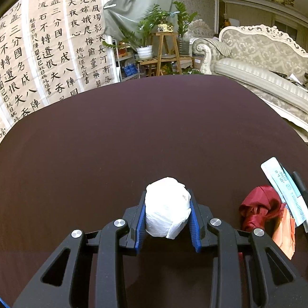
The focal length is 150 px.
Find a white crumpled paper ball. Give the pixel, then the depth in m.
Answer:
(167,206), 0.088 m

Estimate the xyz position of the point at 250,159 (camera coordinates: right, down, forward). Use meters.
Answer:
(0.118, 0.006, 0.150)

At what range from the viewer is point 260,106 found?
0.24 m

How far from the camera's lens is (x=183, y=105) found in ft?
0.79

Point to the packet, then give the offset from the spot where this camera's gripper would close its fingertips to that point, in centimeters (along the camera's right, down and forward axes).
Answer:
[285, 187], offset (13.8, -0.3, -1.8)

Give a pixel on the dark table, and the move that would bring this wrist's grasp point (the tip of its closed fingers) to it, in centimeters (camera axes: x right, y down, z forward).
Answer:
[141, 132], offset (-2.8, -6.9, 6.8)

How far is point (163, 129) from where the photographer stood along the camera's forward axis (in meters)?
0.20

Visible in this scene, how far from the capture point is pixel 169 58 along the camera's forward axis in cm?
117.4

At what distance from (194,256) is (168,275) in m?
0.03

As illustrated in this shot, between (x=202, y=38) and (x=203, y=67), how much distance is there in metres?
0.38

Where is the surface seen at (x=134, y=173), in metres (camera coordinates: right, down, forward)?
(-0.021, 0.021, 0.152)

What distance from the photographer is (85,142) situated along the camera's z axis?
0.20 m

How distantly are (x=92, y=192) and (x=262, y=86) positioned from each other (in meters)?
1.70

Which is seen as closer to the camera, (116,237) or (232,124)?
(116,237)

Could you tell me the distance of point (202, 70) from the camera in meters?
1.48

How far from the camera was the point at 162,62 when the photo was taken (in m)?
1.25

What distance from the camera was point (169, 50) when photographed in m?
1.22

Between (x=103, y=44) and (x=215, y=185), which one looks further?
(x=103, y=44)

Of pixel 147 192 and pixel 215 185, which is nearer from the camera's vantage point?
pixel 147 192

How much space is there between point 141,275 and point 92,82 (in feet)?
3.96
